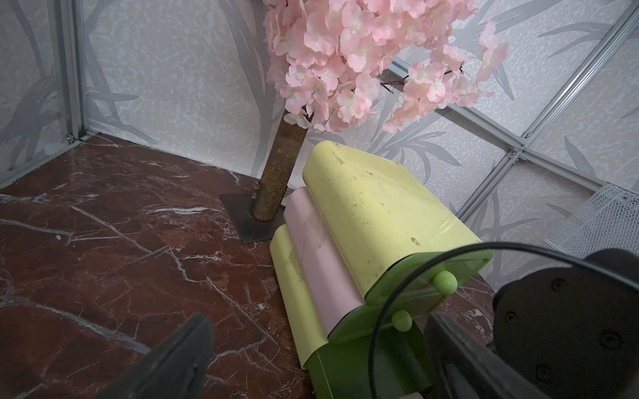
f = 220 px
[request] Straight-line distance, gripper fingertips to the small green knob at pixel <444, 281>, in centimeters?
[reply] 19.6
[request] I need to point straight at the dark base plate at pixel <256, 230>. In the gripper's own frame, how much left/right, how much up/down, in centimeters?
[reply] 12.5 to the left, 17.2 down
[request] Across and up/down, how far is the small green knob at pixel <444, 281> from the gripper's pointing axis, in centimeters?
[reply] 13.3 to the right, 9.2 down
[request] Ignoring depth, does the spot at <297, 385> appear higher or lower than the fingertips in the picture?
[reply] lower
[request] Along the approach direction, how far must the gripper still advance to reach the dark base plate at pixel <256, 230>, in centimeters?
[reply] 31.6
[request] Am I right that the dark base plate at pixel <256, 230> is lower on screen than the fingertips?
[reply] no
